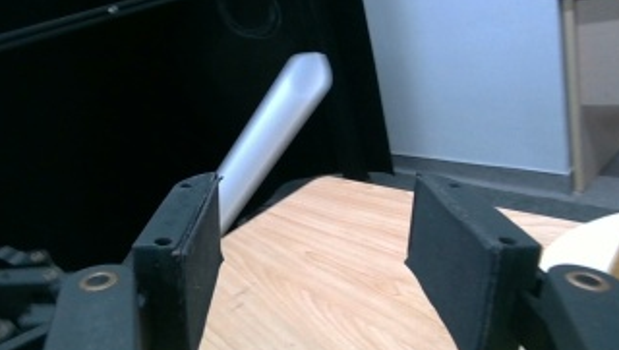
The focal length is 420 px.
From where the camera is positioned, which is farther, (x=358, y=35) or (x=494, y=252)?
(x=358, y=35)

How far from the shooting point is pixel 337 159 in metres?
1.88

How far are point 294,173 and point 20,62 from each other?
1.07m

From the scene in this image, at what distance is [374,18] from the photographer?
1.77 metres

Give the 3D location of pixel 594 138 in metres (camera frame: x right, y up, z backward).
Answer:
(0.968, 0.125, -1.490)

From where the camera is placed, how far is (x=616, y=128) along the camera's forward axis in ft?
5.23

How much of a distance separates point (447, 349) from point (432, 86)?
1499 mm

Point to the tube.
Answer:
(271, 136)

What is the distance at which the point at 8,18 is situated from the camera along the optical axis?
3.526 feet

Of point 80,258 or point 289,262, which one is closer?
point 289,262

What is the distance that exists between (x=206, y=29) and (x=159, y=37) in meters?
0.17

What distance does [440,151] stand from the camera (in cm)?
185.0

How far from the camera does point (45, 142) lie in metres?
1.17

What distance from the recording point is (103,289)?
0.200ft

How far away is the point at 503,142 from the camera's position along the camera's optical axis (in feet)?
5.28

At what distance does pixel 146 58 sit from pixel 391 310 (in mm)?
1214

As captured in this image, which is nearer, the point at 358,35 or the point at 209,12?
the point at 209,12

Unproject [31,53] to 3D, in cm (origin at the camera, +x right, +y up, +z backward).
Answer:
(-77.5, 34.1, -112.0)
